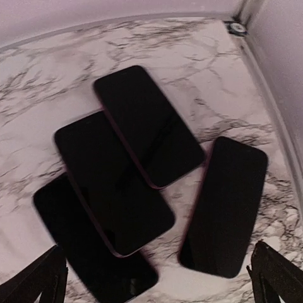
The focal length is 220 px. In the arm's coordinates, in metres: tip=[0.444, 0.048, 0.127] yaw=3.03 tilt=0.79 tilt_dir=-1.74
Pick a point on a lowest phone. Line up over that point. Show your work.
Lowest phone: at (80, 252)
Going straight down, the gripper lands at: (152, 242)
Offset right in the picture ~ -0.071 m
Offset up in the picture ~ -0.014 m
Picture right, in the arm's axes = (cos(yaw), sin(yaw)) = (cos(3.03), sin(3.03)) = (-0.994, 0.111)
Picture up, in the arm's axes = (-sin(yaw), cos(yaw)) = (-0.111, -0.994)
Move = offset right * picture right + offset up * picture up = -0.071 * (-0.994, 0.111) + (-0.014) * (-0.111, -0.994) = (0.072, 0.006) m
Target = tip + move = (0.444, 0.048) + (0.072, 0.006) = (0.516, 0.054) m
Length of the move = sqrt(0.072**2 + 0.006**2) = 0.072 m
Already lined up (within 0.02 m)? 0.072 >= 0.02, so no
